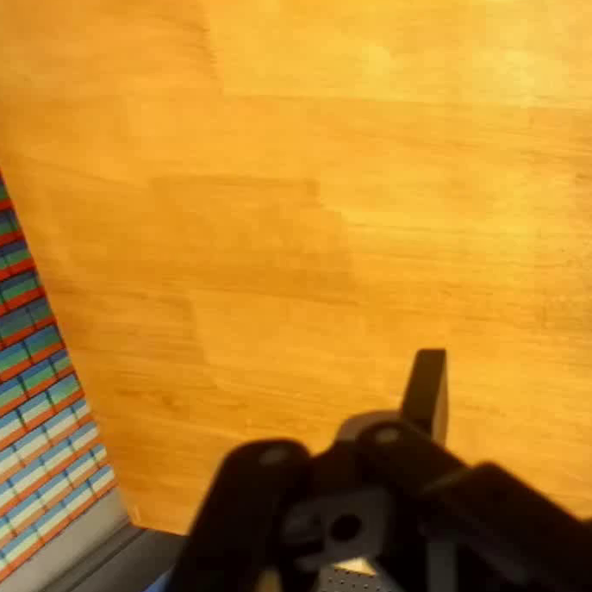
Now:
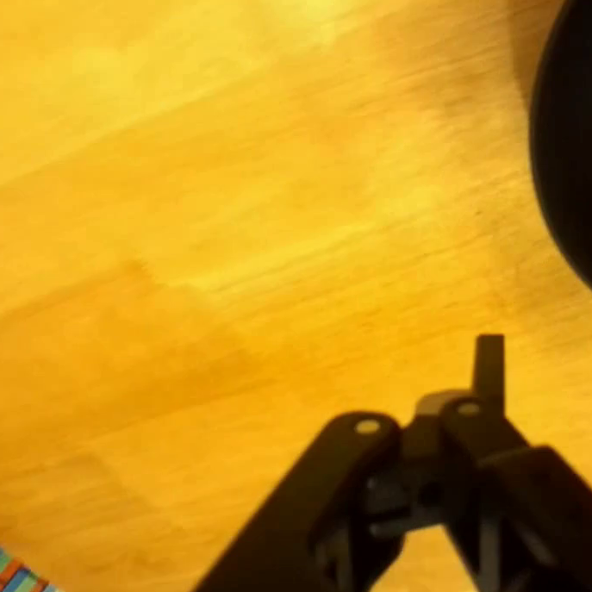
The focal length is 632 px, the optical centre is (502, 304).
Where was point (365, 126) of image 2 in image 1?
[518, 165]
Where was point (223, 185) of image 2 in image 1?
[405, 160]
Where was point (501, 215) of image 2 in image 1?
[575, 258]
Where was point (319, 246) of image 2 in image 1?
[444, 226]
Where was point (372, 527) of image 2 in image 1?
on the gripper
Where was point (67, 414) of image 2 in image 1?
[190, 264]
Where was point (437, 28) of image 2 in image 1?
out of view
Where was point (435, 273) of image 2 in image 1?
[512, 278]
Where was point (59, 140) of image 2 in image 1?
[315, 85]
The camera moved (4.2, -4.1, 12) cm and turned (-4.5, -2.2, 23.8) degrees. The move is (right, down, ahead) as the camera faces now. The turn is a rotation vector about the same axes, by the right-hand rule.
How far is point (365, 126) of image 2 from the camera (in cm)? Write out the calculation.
Same point in image 1: (518, 165)
Lens distortion: small
Corrected for the turn = (518, 165) rotated by (4.5, 2.2, -23.8) degrees = (473, 114)
Disparity in x = 473 - 365 = 108 px
Pixels from centre = 473 - 502 = -29 px
Depth = (focal length * move right - pixels from centre * move ahead) / disparity = (632 * 4.2 - (-29) * 12) / 108 = (2654.4 - (-348)) / 108 = 3002.4 / 108 = 27.8 cm
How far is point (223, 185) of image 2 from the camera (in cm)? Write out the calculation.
Same point in image 1: (405, 160)
Lens distortion: small
Corrected for the turn = (405, 160) rotated by (4.5, 2.2, -23.8) degrees = (367, 157)
Disparity in x = 367 - 223 = 144 px
Pixels from centre = 367 - 502 = -135 px
Depth = (focal length * move right - pixels from centre * move ahead) / disparity = (632 * 4.2 - (-135) * 12) / 144 = (2654.4 - (-1620)) / 144 = 4274.4 / 144 = 29.7 cm
